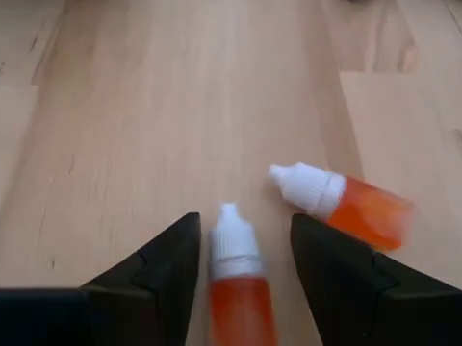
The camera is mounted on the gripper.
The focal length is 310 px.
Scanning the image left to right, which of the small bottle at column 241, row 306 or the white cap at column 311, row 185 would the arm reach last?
the white cap

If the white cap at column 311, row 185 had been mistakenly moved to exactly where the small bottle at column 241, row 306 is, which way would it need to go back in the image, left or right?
right

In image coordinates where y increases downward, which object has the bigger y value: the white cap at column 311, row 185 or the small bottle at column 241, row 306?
the small bottle

